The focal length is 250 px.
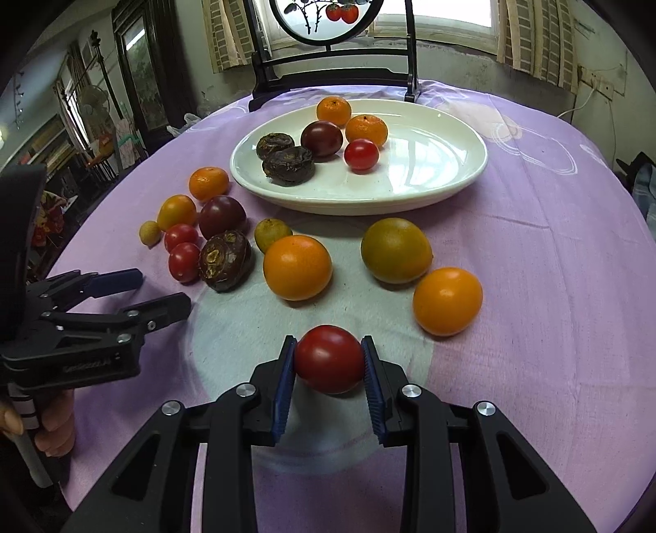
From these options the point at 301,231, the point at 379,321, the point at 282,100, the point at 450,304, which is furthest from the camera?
the point at 282,100

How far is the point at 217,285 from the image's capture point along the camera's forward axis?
15.5 centimetres

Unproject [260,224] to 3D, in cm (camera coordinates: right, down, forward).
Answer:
(-4.7, -3.8, 16.5)

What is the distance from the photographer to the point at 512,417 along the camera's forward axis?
8.9cm

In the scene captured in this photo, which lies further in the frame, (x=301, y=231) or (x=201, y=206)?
(x=201, y=206)

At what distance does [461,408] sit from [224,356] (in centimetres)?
12.4

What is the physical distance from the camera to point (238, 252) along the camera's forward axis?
15.7 cm

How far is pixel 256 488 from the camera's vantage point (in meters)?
0.09

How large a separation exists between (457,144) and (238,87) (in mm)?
1399

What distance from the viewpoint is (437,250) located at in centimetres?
16.0

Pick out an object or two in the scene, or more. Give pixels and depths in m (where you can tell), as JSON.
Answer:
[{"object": "purple cloth", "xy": [554, 246]}, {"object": "dark wooden stand", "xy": [332, 78], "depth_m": 0.408}, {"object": "green-brown fruit", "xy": [396, 250], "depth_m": 0.129}, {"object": "red cherry tomato", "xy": [329, 359], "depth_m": 0.101}, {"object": "white oval plate", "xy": [431, 176], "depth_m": 0.199}]

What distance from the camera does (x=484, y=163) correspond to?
6.25 inches

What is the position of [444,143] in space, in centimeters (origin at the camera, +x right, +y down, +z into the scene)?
(12.8, -15.1, 23.1)

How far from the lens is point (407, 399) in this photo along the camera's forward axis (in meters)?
0.07

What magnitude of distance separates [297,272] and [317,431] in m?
0.08

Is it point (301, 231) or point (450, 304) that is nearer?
point (450, 304)

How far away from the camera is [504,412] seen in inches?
3.64

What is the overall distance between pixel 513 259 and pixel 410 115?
0.23 meters
